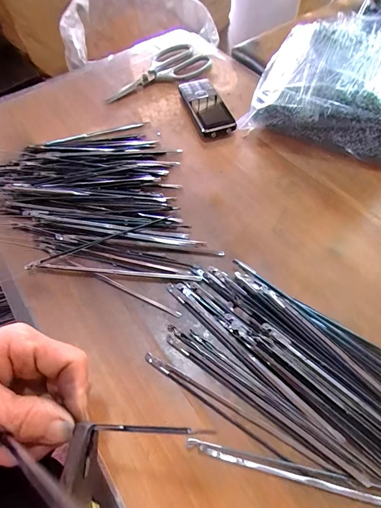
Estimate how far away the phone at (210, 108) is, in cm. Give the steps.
Edge pixels: (194, 80), (222, 135)
Physical size parallel to the image plane ≈ 9.4 cm
Size in the image = √((222 - 194)² + (135 - 80)²) = 62 px
Focal length ≈ 290 px
Depth = focal length × physical size / size in the image = 290 × 9.4 / 62 = 44.0 cm
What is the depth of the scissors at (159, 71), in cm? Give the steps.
Edge pixels: (106, 99), (210, 68)
Physical size parallel to the image plane ≈ 18.2 cm
Size in the image = √((210 - 106)² + (99 - 68)²) = 109 px
Depth = focal length × physical size / size in the image = 290 × 18.2 / 109 = 48.4 cm
